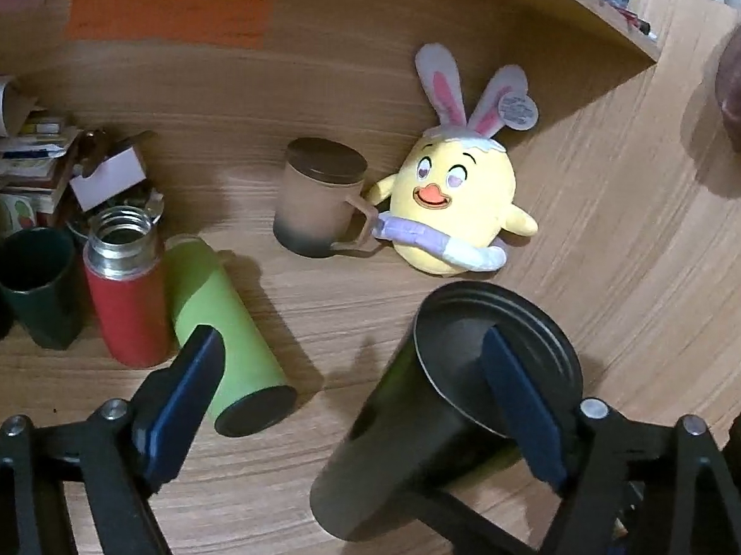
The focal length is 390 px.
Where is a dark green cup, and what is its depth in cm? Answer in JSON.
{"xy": [36, 274], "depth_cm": 24.6}
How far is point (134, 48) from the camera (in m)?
0.31
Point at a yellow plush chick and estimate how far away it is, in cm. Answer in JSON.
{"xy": [450, 197], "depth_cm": 42.1}
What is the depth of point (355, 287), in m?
0.43
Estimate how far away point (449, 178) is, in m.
0.42
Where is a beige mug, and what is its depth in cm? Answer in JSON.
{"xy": [324, 174], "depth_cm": 38.7}
